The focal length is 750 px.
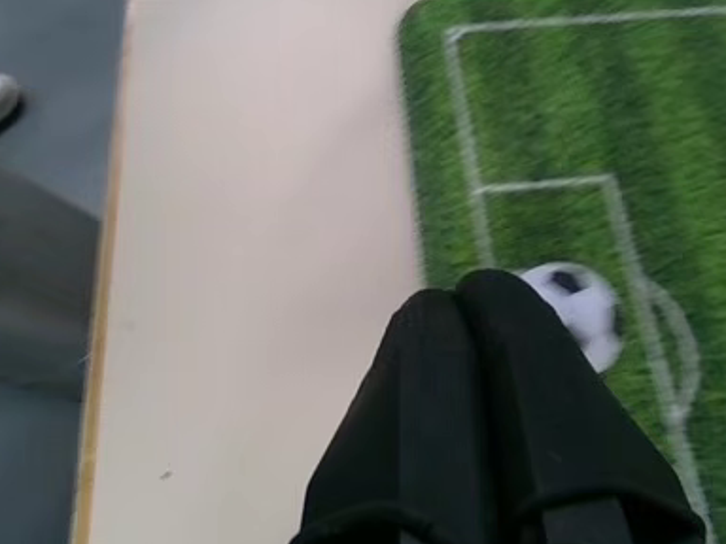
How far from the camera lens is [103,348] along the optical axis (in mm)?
147

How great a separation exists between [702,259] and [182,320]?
0.11m

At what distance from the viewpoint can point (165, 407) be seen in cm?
14.4

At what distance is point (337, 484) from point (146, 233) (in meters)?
0.11

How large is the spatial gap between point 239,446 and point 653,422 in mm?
77

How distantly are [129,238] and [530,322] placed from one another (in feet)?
0.34

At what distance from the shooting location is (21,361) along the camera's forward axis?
1.321ft

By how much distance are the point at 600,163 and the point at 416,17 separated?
60mm

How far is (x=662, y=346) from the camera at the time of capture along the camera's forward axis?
0.14m

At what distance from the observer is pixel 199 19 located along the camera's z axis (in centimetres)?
19.0

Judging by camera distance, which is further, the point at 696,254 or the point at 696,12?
the point at 696,12

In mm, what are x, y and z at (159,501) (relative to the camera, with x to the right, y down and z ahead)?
(-36, 41, 137)

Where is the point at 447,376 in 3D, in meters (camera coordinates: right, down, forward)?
(0.008, 0.010, 0.072)

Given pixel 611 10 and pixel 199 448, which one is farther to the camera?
pixel 611 10

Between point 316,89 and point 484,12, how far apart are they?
0.05 meters

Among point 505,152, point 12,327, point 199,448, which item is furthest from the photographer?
point 12,327

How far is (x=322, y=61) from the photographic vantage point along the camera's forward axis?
182 millimetres

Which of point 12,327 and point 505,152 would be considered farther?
point 12,327

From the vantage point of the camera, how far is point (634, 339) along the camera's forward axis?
142mm

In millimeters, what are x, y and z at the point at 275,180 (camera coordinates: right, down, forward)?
(-19, -20, 167)

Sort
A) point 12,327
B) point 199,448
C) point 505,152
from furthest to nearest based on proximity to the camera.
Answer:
1. point 12,327
2. point 505,152
3. point 199,448

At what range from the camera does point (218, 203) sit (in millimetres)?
165

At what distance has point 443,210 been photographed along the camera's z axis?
0.522ft
